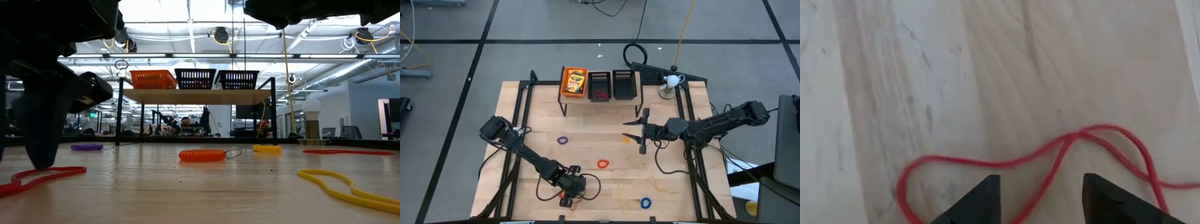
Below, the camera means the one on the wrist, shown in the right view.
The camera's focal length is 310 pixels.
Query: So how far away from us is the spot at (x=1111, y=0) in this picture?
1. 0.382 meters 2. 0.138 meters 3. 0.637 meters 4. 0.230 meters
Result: 2. 0.138 meters
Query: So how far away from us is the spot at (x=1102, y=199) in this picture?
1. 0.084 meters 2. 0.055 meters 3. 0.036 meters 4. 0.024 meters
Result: 1. 0.084 meters
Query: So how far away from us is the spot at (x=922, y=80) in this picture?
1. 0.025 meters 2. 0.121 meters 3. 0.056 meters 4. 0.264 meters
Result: 2. 0.121 meters
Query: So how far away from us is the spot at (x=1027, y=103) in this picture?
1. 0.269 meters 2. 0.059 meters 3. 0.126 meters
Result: 3. 0.126 meters
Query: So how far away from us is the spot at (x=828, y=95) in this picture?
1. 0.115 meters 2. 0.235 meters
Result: 1. 0.115 meters
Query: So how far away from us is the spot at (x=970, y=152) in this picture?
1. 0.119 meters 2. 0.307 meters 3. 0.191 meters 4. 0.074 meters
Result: 1. 0.119 meters
